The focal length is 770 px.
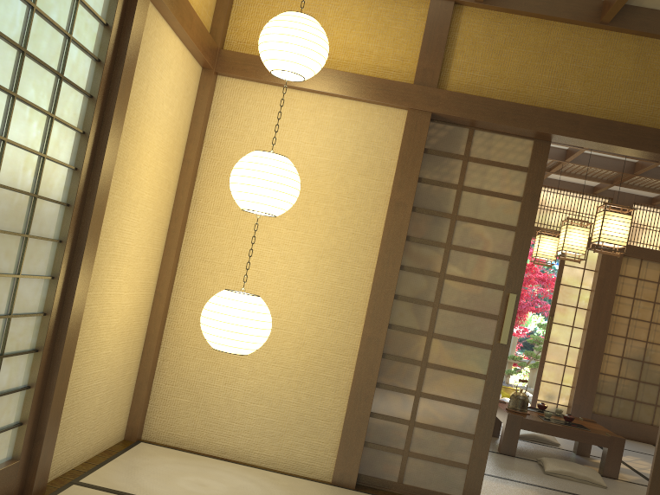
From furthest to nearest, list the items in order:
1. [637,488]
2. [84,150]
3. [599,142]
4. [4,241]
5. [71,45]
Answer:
[637,488], [599,142], [84,150], [71,45], [4,241]

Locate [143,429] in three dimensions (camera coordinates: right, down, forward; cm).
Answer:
(-111, 109, 454)

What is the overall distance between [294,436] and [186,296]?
105 centimetres

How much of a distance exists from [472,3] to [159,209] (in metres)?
2.16

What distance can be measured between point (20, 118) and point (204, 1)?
2016 mm

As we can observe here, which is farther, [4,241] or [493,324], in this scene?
[493,324]

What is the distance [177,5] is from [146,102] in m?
0.48

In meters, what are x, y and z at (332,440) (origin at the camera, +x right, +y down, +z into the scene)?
(0.01, 1.13, 4.46)

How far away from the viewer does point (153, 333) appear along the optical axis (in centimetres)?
447

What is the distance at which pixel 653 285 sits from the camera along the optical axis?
9633 millimetres

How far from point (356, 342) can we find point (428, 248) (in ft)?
2.34

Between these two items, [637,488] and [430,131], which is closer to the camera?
[430,131]

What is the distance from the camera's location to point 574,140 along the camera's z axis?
4472 mm

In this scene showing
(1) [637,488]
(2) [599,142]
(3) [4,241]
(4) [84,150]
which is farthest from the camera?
(1) [637,488]

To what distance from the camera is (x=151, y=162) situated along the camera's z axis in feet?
13.0

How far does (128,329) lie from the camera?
13.6 feet

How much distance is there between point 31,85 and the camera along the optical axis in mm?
2627

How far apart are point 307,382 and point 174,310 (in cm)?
90

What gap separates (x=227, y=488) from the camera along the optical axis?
12.7 feet

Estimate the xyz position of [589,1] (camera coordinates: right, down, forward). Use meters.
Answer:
(1.48, -1.41, 4.46)

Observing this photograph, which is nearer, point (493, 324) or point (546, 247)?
point (493, 324)

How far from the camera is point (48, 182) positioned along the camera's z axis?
2.90m

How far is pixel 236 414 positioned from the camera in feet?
14.8
